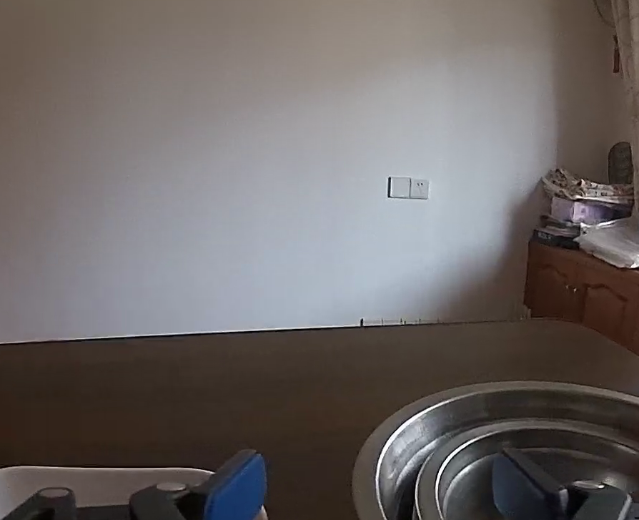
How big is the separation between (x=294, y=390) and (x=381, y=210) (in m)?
1.712

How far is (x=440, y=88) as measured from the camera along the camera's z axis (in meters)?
1.944

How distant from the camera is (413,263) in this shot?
2062mm

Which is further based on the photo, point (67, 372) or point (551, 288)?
point (551, 288)

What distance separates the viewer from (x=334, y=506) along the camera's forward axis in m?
0.222

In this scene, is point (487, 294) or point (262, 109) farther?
point (487, 294)

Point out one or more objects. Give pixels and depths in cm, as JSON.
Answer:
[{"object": "bench", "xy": [207, 385], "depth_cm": 34.8}, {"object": "plain white wall", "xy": [250, 141], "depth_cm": 191.5}]

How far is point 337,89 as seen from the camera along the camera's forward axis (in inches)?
75.24

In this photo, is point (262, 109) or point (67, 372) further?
point (262, 109)

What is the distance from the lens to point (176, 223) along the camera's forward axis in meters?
1.939

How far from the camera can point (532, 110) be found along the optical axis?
198.8 cm

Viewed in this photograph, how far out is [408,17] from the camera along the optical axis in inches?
73.96

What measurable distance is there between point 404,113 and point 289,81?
0.448m

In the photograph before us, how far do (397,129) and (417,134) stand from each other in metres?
0.078

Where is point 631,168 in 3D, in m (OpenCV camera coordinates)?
(1.258, -0.416, 1.874)

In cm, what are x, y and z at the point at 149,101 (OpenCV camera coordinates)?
(-63.9, -60.2, 184.5)

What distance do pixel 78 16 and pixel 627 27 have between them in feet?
6.847

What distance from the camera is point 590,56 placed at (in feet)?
6.422
